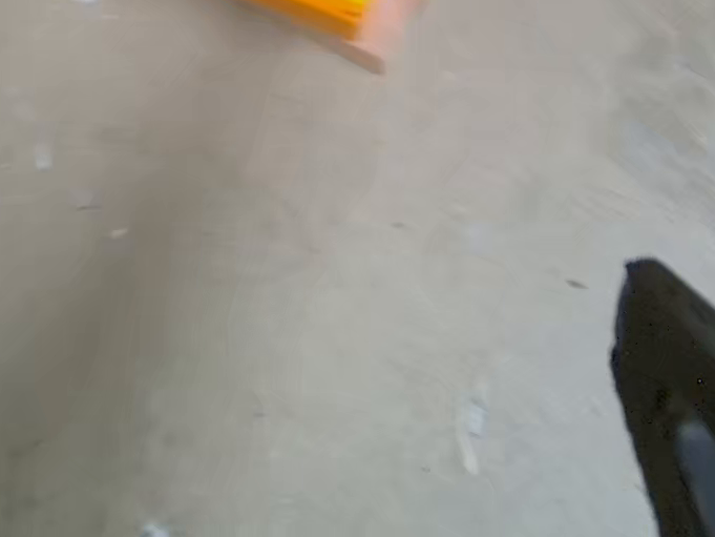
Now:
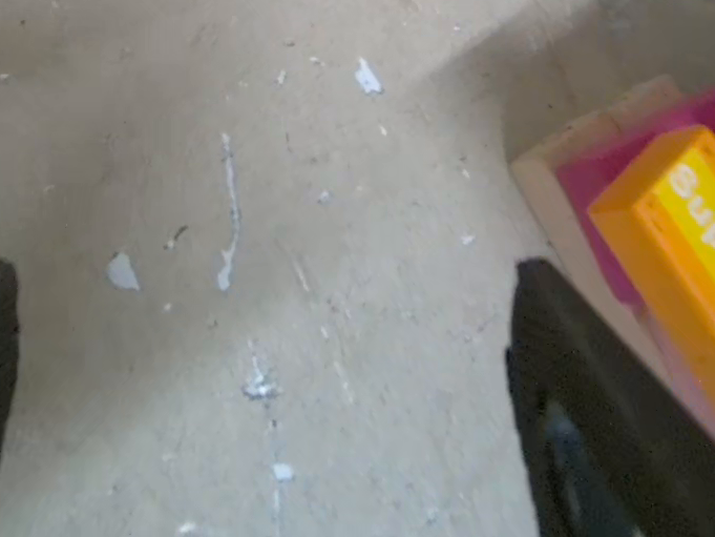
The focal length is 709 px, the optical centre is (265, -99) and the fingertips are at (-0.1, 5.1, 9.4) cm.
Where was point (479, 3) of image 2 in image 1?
out of view
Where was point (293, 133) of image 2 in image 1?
[54, 57]
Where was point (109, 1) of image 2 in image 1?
out of view
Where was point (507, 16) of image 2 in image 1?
out of view
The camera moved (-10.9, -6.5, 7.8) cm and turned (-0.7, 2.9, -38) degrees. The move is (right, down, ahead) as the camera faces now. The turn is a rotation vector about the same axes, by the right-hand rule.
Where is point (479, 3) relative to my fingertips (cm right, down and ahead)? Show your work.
In image 1: out of view, so can't triangulate
Depth by eye ≈ 20.0 cm
Right of the camera ≈ 6.0 cm
Down from the camera ≈ 2.7 cm
From the fingertips = (right, down, depth) - fingertips = (6.0, 2.7, 20.0) - (-0.1, 5.1, 9.4) = (6.1, -2.4, 10.6) cm
Is that point where the fingertips would close? no
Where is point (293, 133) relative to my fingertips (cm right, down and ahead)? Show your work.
In image 1: (54, 57)
Lens distortion: small
With the camera's turn undone = (54, 57) rotated by (0.7, -2.9, 38) degrees = (-33, -126)
Shift in x = -33 - 293 = -326 px
Pixels from centre = -33 - 265 = -298 px
Depth = (focal length · move right - pixels from centre · move ahead) / shift = (709 · (-10.9) - (-298) · 7.8) / (-326) = (-7728.1 - (-2324.4)) / (-326) = -5403.7 / (-326) = 16.6 cm
Right of the camera ≈ 0.7 cm
Down from the camera ≈ 5.1 cm
From the fingertips = (right, down, depth) - fingertips = (0.7, 5.1, 16.6) - (-0.1, 5.1, 9.4) = (0.8, 0.0, 7.2) cm
Is that point where the fingertips would close? no
